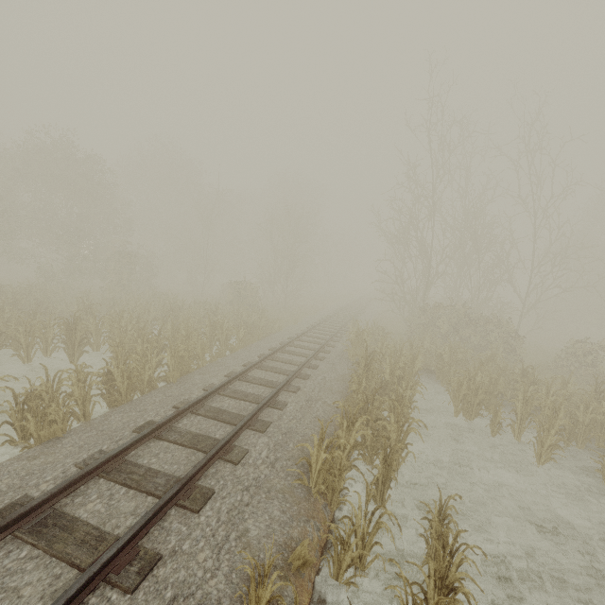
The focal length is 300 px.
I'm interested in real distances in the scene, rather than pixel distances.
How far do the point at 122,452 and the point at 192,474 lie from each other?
5.16 feet

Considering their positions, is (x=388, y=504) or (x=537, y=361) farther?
(x=537, y=361)

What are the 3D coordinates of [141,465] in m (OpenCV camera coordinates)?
(-2.89, 2.92, 5.42)

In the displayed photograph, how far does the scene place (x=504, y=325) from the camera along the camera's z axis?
690 inches

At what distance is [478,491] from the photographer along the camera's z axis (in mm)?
7141

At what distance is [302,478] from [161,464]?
265 centimetres

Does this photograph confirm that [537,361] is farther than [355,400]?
Yes

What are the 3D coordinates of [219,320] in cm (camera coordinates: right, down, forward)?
(-384, 86, 1403)

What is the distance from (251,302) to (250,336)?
6076mm

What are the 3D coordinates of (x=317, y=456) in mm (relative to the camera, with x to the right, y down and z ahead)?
(278, 2910, 5730)

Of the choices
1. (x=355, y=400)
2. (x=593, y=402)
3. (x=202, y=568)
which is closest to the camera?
(x=202, y=568)

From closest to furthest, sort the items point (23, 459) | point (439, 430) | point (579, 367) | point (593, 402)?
point (23, 459) → point (439, 430) → point (593, 402) → point (579, 367)

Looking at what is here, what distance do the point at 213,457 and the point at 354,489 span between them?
328cm

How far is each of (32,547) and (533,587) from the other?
753 centimetres

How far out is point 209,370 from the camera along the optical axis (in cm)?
1080

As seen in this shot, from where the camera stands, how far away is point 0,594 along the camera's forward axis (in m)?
3.31

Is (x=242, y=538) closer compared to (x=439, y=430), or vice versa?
(x=242, y=538)

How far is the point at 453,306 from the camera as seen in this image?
1819 cm

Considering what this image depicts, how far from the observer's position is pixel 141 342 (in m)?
11.9

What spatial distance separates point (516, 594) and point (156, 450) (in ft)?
21.9

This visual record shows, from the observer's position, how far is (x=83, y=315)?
13508 millimetres
